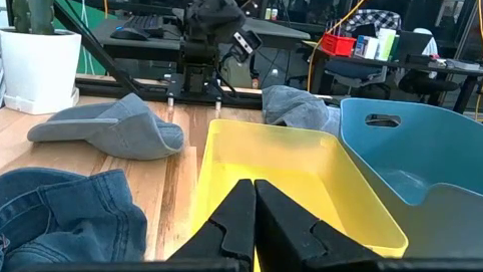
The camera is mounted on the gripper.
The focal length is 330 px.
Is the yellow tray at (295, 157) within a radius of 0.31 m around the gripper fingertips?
nope

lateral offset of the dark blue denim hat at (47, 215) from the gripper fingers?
Looks like 0.180 m left.

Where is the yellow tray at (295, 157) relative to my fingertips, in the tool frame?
Shift 0.095 m right, 0.150 m down and 0.359 m forward.

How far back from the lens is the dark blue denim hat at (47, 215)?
Somewhere near 0.307 m.

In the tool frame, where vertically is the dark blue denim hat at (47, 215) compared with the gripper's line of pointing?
I'd say 0.123 m down.

